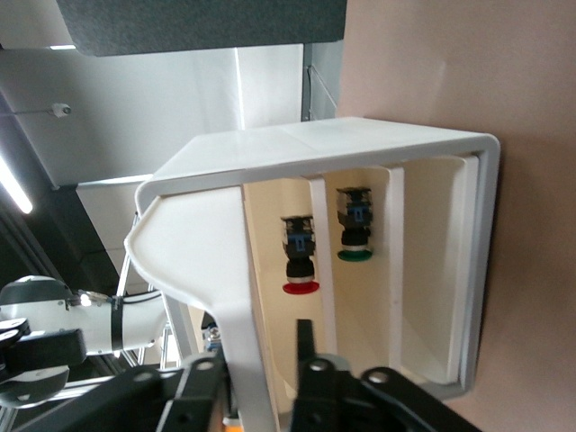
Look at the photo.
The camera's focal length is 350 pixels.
Report the depth value at the red-capped button @ <299, 261>. 13.8in
Compared with the jaws, is the red-capped button @ <299, 261> on the left or the right? Right
